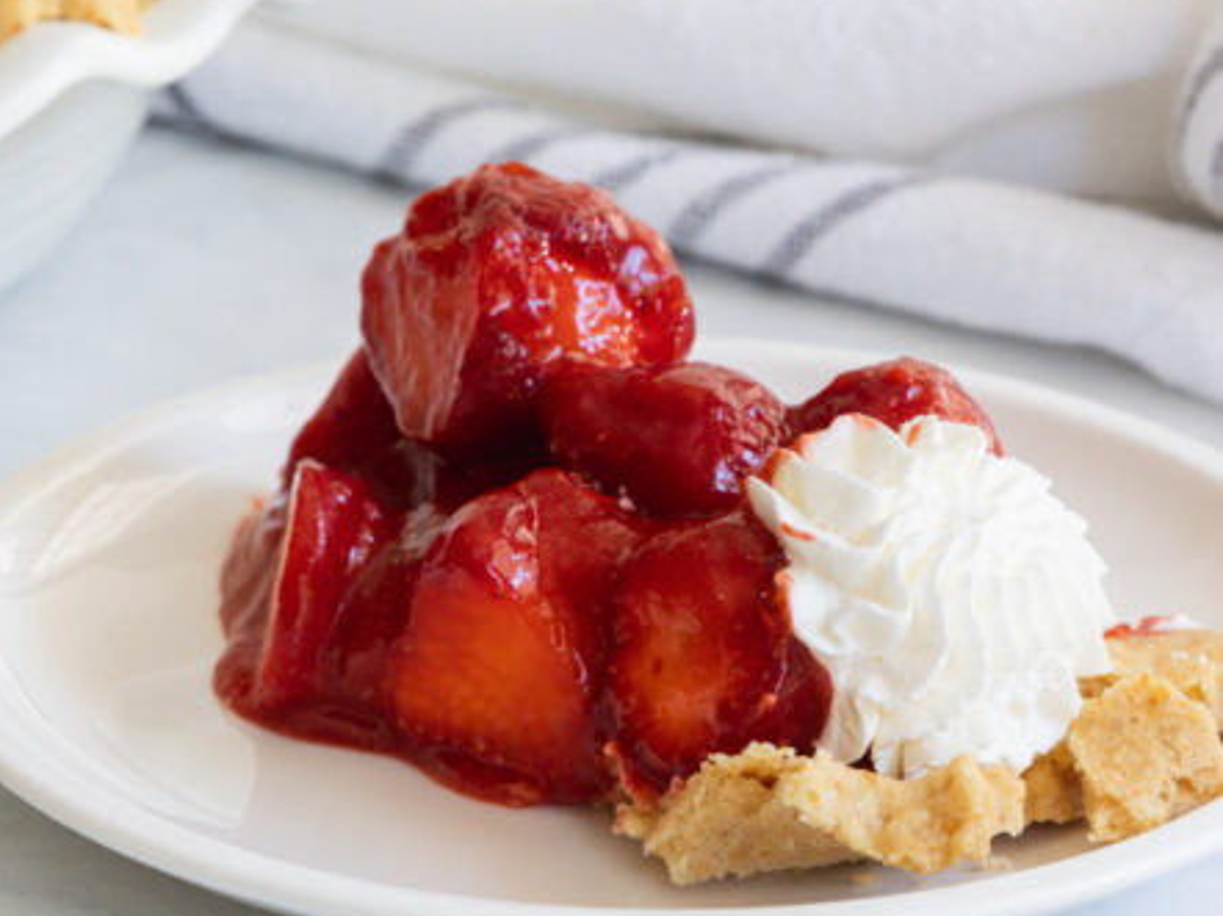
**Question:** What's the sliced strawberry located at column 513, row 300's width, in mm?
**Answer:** 42 millimeters.

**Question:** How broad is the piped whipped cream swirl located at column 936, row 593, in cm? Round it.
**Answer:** 5 centimeters.

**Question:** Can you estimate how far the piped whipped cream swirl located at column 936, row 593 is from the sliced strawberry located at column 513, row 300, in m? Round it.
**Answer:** 0.07 meters.

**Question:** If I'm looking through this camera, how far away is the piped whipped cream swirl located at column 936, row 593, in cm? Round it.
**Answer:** 72 centimeters.

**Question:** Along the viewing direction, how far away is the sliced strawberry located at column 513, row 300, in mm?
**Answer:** 760 millimeters.

